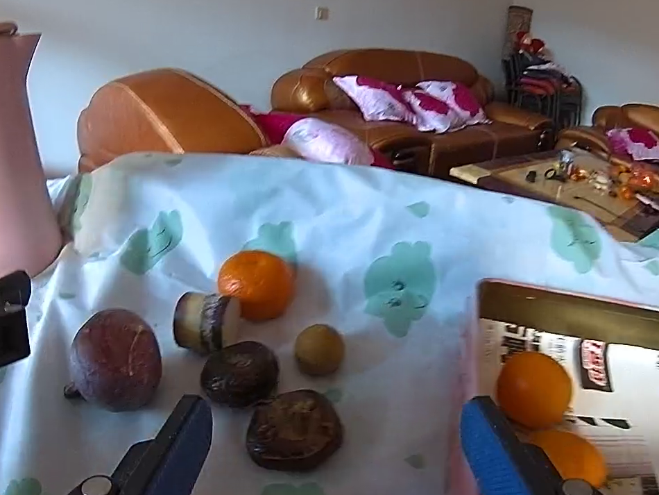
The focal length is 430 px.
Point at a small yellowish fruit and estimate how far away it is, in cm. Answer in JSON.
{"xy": [320, 350], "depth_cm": 21.7}
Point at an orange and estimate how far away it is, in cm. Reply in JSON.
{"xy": [257, 284], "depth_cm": 24.7}
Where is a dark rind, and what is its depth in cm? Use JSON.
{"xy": [204, 322], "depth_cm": 21.7}
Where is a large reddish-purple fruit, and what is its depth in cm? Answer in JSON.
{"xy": [116, 360], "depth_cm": 17.1}
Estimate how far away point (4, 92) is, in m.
0.231
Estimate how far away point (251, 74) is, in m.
2.351
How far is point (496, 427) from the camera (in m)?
0.093
